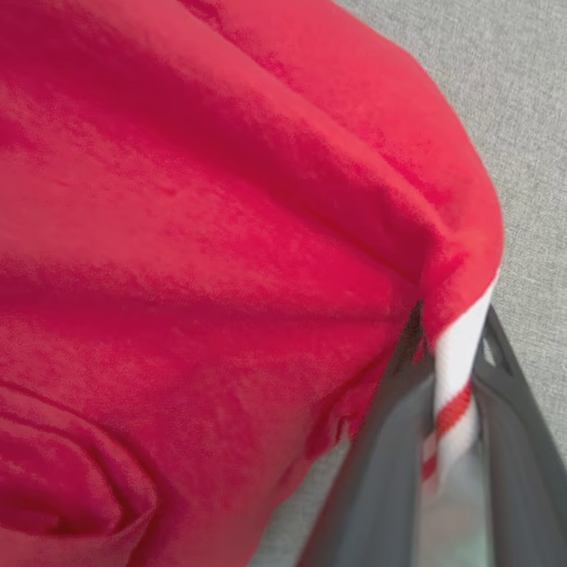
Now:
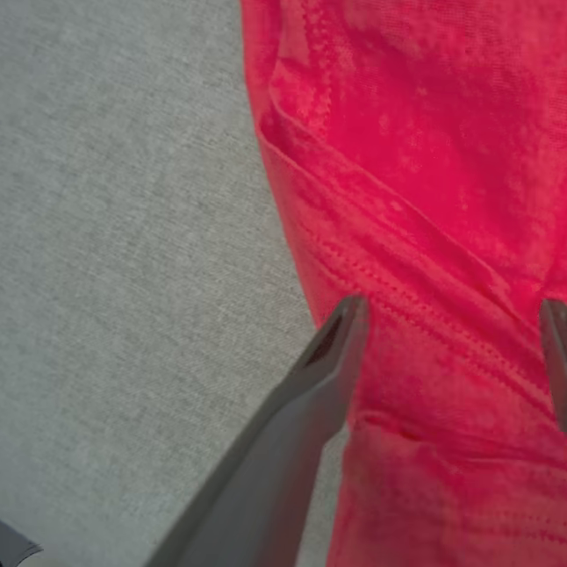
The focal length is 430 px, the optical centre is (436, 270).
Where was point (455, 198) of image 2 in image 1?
out of view
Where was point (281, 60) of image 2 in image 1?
out of view
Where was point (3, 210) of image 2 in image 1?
out of view
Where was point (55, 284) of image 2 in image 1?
out of view
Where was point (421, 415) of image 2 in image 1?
out of view
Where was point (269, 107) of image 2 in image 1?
out of view
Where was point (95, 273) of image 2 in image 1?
out of view
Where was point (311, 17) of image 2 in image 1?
out of view
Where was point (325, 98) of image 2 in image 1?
out of view
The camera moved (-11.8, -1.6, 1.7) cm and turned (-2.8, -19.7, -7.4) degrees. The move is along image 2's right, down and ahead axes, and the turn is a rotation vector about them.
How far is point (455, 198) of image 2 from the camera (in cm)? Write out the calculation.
Same point in image 1: out of view, so can't triangulate
Depth by eye ~ 11.9 cm
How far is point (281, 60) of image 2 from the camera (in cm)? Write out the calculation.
Same point in image 1: out of view, so can't triangulate
Depth by eye ~ 12.2 cm
